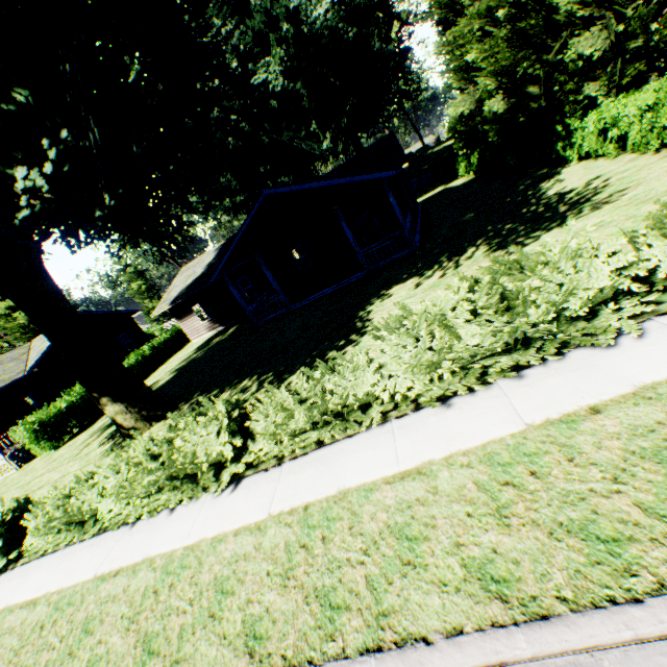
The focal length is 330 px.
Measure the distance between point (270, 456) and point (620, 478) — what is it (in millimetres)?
5032

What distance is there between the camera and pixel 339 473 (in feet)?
17.2

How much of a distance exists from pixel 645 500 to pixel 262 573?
4293 mm

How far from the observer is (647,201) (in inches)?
316

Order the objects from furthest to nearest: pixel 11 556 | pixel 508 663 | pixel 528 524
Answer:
pixel 11 556 > pixel 528 524 > pixel 508 663

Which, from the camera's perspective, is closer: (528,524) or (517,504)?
(528,524)

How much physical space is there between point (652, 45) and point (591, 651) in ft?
58.6

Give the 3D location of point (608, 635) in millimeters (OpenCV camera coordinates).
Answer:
(1970, 2165, 2393)

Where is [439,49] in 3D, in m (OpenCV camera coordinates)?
(7.76, -20.84, 24.47)

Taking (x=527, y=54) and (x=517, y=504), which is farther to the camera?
(x=527, y=54)

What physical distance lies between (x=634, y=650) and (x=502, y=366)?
3.12 m

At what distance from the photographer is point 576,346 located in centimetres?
498

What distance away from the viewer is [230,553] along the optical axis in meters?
4.96

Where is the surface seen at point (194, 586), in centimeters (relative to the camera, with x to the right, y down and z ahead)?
(-199, 362, 478)

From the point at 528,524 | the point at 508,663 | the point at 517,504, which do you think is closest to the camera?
the point at 508,663

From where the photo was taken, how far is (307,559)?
4199 mm

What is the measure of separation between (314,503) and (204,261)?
2692 cm

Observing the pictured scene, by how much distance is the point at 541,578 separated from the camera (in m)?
2.85

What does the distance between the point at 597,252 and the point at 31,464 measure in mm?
26974

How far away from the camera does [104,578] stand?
237 inches

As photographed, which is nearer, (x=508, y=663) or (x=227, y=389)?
(x=508, y=663)

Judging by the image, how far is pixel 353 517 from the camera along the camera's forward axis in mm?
4387

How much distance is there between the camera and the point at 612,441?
11.6 ft
